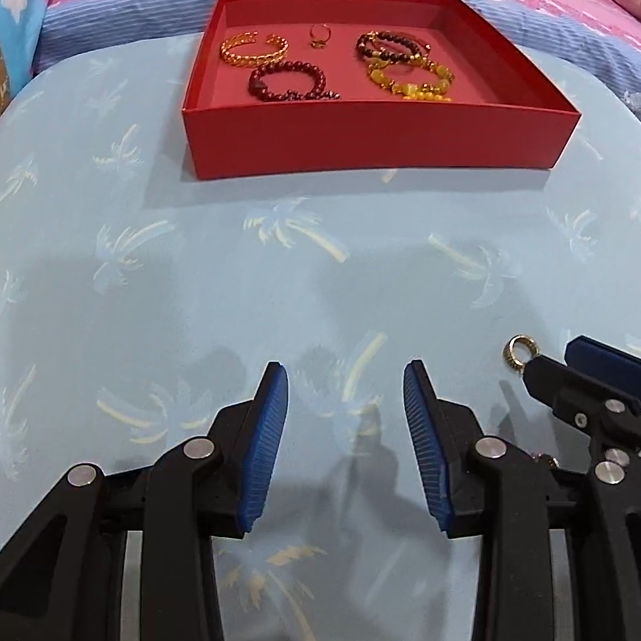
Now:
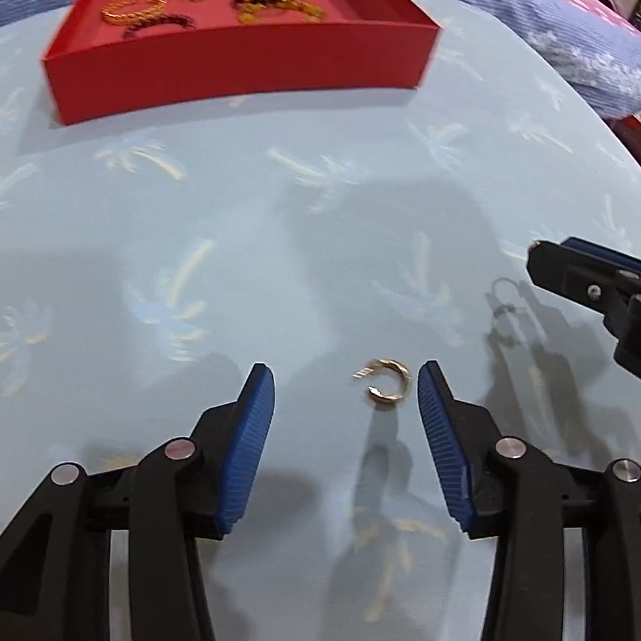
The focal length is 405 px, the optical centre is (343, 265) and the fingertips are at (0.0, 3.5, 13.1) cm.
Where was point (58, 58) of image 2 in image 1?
[199, 112]
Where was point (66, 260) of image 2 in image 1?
[223, 340]
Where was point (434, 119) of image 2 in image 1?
[568, 205]
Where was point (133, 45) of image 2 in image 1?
[281, 109]
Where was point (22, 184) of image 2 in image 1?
[155, 242]
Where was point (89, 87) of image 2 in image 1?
[231, 145]
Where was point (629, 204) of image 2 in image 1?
out of view
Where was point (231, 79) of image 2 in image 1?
[378, 152]
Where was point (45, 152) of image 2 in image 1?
[179, 209]
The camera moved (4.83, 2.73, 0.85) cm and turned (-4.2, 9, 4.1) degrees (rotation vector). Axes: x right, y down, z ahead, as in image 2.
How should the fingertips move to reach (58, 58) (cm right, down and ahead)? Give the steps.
Match in image 1: (199, 112)
Lens distortion: too large to triangulate
Depth ≈ 15.4 cm
Right of the camera ≈ -15.2 cm
Down from the camera ≈ -11.0 cm
From the fingertips = (right, down, depth) - fingertips = (-15.2, -11.0, 15.4) - (0.0, 3.5, 13.1) = (-15.2, -14.5, 2.3) cm
Between the fingers? no
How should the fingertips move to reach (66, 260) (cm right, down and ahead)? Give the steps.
Match in image 1: (223, 340)
Lens distortion: too large to triangulate
Depth ≈ 15.0 cm
Right of the camera ≈ -12.4 cm
Down from the camera ≈ -0.3 cm
From the fingertips = (right, down, depth) - fingertips = (-12.4, -0.3, 15.0) - (0.0, 3.5, 13.1) = (-12.4, -3.8, 1.9) cm
Between the fingers? no
